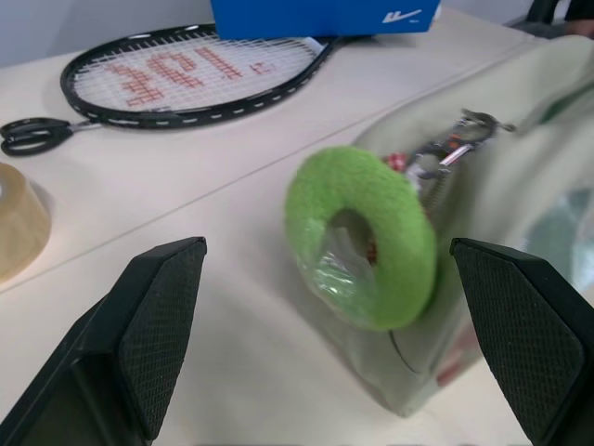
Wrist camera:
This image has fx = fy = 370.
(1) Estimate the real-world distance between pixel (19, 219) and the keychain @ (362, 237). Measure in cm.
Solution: 26.2 centimeters
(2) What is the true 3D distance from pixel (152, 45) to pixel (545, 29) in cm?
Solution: 82.4 centimeters
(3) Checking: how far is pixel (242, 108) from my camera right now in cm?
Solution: 40.2 centimeters
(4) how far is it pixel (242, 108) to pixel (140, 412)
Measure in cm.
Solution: 37.6 centimeters
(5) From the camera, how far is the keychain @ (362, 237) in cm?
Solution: 14.0 centimeters
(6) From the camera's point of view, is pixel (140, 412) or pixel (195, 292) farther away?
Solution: pixel (195, 292)
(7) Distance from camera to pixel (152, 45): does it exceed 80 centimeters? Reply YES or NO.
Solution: NO
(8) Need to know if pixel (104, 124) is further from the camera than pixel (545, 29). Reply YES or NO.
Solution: NO
